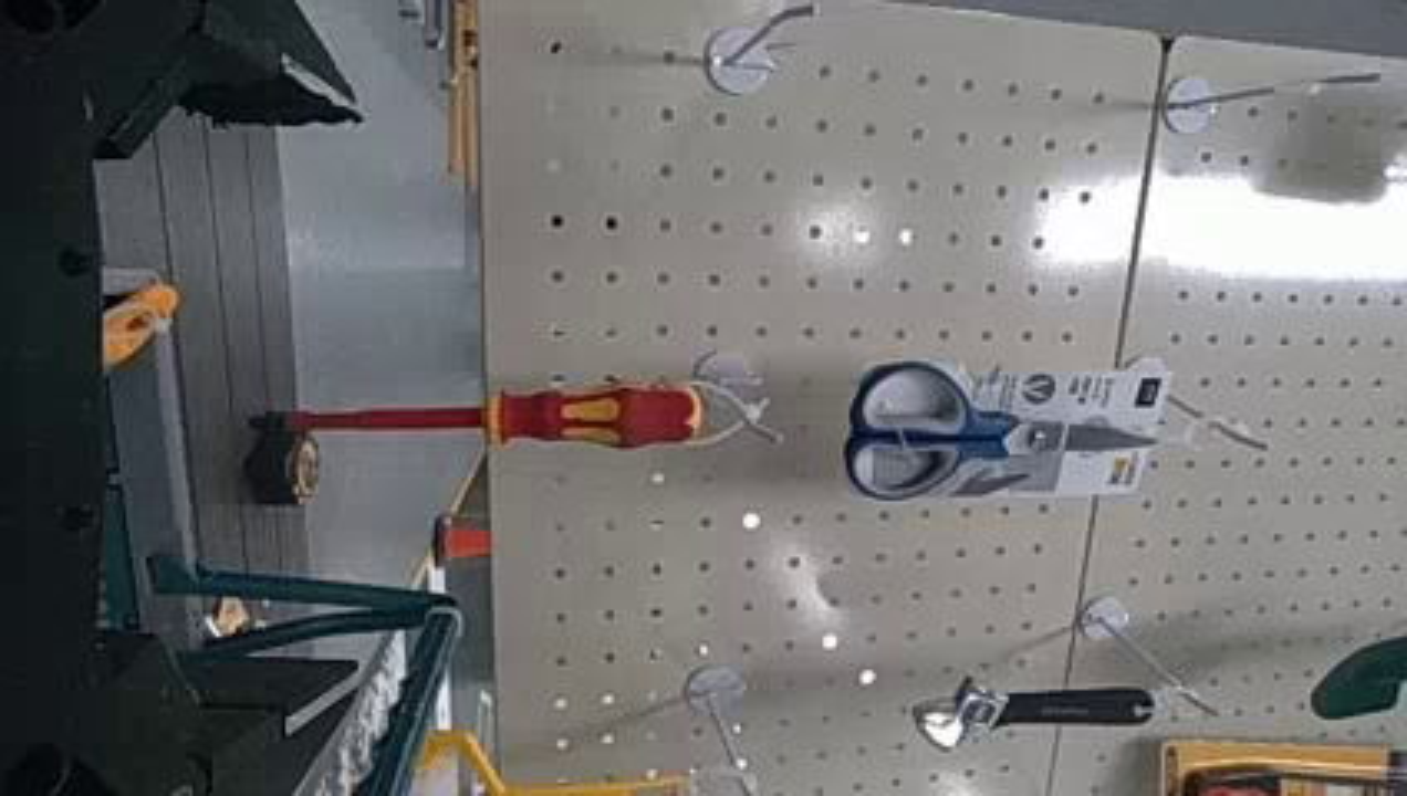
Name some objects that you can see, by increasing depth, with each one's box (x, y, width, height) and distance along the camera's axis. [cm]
- green metal frame: [146, 554, 319, 242]; 30.3 cm
- yellow tool: [418, 730, 272, 66]; 34.6 cm
- blue-handled scissors: [846, 362, 309, 139]; 35.5 cm
- metal pegboard hook: [704, 0, 152, 96]; 38.2 cm
- metal pegboard hook: [684, 352, 99, 96]; 42.3 cm
- metal pegboard hook: [1161, 70, 223, 63]; 43.6 cm
- metal pegboard hook: [684, 667, 73, 129]; 46.3 cm
- metal pegboard hook: [1078, 597, 140, 119]; 50.7 cm
- red and yellow screwdriver: [246, 381, 534, 123]; 73.7 cm

